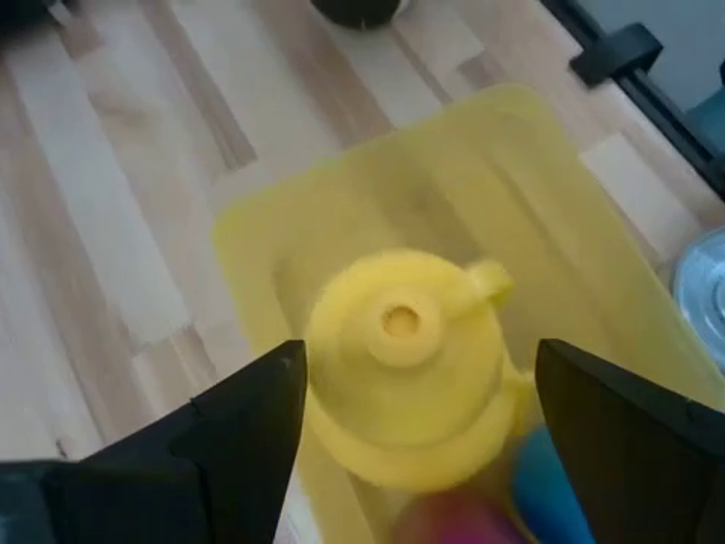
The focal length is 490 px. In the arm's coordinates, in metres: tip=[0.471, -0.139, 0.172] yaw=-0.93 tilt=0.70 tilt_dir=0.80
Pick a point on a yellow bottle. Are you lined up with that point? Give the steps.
Yellow bottle: at (405, 363)
Spot straight below the gripper: (430, 361)
Gap right in the image: about -0.005 m
Gap up in the image: about 0.000 m
Image right, in the arm's axes = (cos(yaw), sin(yaw)) = (cos(-0.93), sin(-0.93)) = (0.598, -0.802)
Image up, in the arm's axes = (-sin(yaw), cos(yaw)) = (0.802, 0.598)
Move = gap right * image right + gap up * image up = -0.005 * (0.598, -0.802) + 0.000 * (0.802, 0.598) = (-0.003, 0.004) m
Target = tip + move = (0.471, -0.139) + (-0.003, 0.004) = (0.468, -0.135) m
Distance to move = sqrt((-0.003)^2 + 0.004^2) = 0.005 m
Lined up (within 0.02 m)? 0.005 < 0.02, so yes
